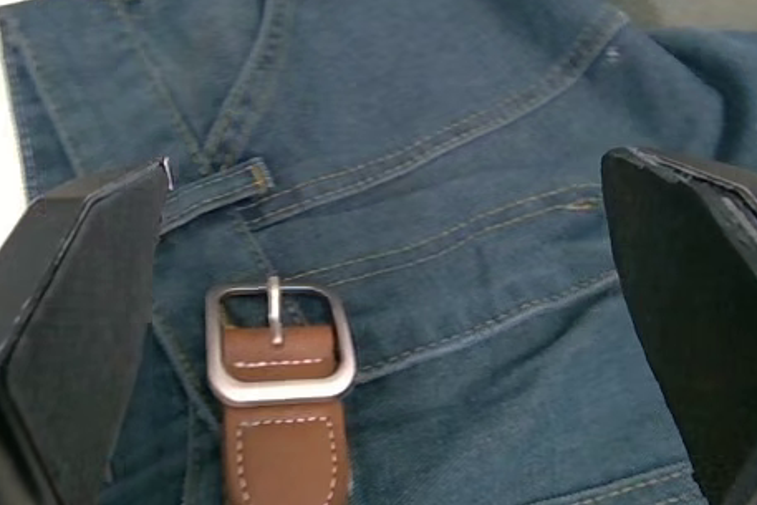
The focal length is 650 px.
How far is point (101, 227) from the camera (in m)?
0.077
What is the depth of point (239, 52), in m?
0.229
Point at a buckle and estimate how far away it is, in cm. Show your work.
Pixel: (234, 391)
Edge pixels: (207, 344), (349, 335)
Apparent size = sqrt((349 - 207)**2 + (344 - 335)**2) = 142 px
True size ~ 3.5 cm
Depth = focal length * true size / apparent size = 650 * 3.5 / 142 = 16.0 cm
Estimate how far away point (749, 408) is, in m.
0.066
